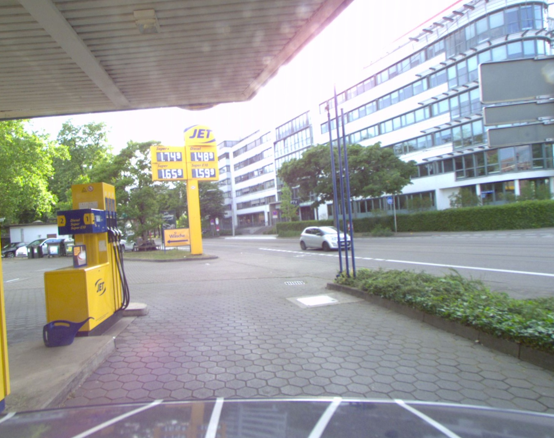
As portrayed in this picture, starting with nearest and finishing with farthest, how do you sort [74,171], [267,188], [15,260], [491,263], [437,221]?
[491,263] < [15,260] < [437,221] < [74,171] < [267,188]

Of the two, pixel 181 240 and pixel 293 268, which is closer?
pixel 293 268

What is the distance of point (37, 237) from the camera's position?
107 ft

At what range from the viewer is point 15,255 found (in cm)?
2662

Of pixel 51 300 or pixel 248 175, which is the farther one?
pixel 248 175

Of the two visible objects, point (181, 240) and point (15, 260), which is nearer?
point (181, 240)

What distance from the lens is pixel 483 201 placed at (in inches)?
1361

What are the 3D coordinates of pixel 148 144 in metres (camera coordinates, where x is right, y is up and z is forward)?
(-9.86, 5.65, 25.13)

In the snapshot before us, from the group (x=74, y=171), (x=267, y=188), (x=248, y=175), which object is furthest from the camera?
(x=248, y=175)

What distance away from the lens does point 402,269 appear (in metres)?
13.4

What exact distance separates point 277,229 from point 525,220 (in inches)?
1223

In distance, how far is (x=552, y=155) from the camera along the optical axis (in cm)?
3554

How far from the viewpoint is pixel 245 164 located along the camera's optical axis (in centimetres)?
7829

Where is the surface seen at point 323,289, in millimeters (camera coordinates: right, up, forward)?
(1133, -1879, 9500)

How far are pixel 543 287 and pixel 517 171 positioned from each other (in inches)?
1183

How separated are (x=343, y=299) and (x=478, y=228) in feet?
81.9

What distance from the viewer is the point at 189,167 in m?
20.3

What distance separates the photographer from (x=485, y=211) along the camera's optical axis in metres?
28.5

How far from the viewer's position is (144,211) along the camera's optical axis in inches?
920

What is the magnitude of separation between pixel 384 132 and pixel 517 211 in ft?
71.9

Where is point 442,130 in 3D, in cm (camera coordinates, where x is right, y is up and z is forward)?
(1673, 916, 3990)

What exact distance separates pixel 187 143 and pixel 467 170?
113ft

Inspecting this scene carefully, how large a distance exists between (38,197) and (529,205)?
43922 millimetres
